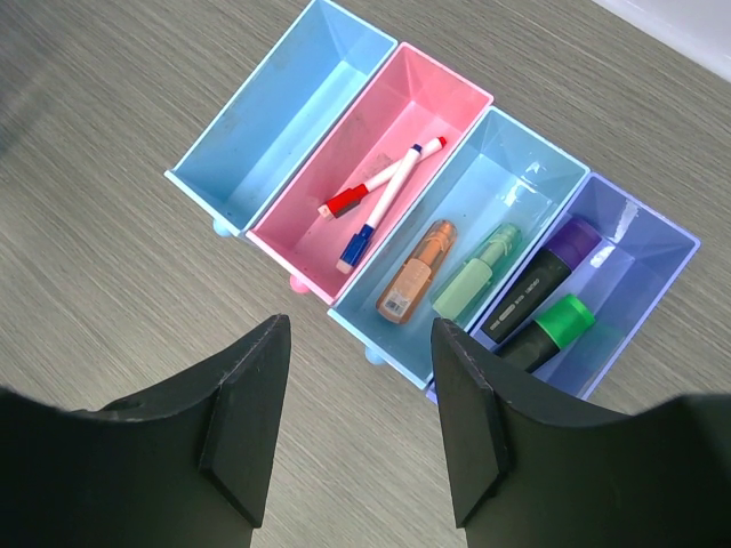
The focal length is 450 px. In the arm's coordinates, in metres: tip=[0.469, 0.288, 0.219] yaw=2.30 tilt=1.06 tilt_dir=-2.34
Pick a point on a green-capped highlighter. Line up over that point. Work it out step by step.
Green-capped highlighter: at (455, 299)
Going straight down, the gripper lands at: (392, 342)
Gap right in the picture ≈ 0.044 m
Gap up in the picture ≈ 0.031 m
Picture right, in the arm's axes = (cos(yaw), sin(yaw)) = (cos(2.30), sin(2.30)) = (-0.666, 0.746)
Picture up, in the arm's axes = (-sin(yaw), cos(yaw)) = (-0.746, -0.666)
Move = gap right · picture right + gap up · picture up = 0.044 · (-0.666, 0.746) + 0.031 · (-0.746, -0.666) = (-0.052, 0.012) m
New position = tip + move = (0.469, 0.288) + (-0.052, 0.012) = (0.417, 0.300) m
Length of the move = √((-0.052)² + 0.012²) = 0.053 m
Lined up already (within 0.02 m)? 0.053 ≥ 0.02, so no
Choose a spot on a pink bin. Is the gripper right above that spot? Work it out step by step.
Pink bin: at (415, 102)
Going straight down, the gripper lands at: (392, 342)
Gap right in the picture ≈ 0.018 m
Gap up in the picture ≈ 0.192 m
Picture right, in the arm's axes = (cos(yaw), sin(yaw)) = (cos(2.30), sin(2.30)) = (-0.666, 0.746)
Picture up, in the arm's axes = (-sin(yaw), cos(yaw)) = (-0.746, -0.666)
Move = gap right · picture right + gap up · picture up = 0.018 · (-0.666, 0.746) + 0.192 · (-0.746, -0.666) = (-0.155, -0.114) m
New position = tip + move = (0.469, 0.288) + (-0.155, -0.114) = (0.314, 0.174) m
Length of the move = √((-0.155)² + (-0.114)²) = 0.192 m
Lined up (within 0.02 m)? 0.192 ≥ 0.02, so no
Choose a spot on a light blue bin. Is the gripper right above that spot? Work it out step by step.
Light blue bin: at (506, 176)
Going straight down, the gripper lands at: (392, 342)
Gap right in the picture ≈ 0.086 m
Gap up in the picture ≈ 0.127 m
Picture right, in the arm's axes = (cos(yaw), sin(yaw)) = (cos(2.30), sin(2.30)) = (-0.666, 0.746)
Picture up, in the arm's axes = (-sin(yaw), cos(yaw)) = (-0.746, -0.666)
Move = gap right · picture right + gap up · picture up = 0.086 · (-0.666, 0.746) + 0.127 · (-0.746, -0.666) = (-0.152, -0.020) m
New position = tip + move = (0.469, 0.288) + (-0.152, -0.020) = (0.317, 0.268) m
Length of the move = √((-0.152)² + (-0.020)²) = 0.153 m
Lined up (within 0.02 m)? 0.153 ≥ 0.02, so no
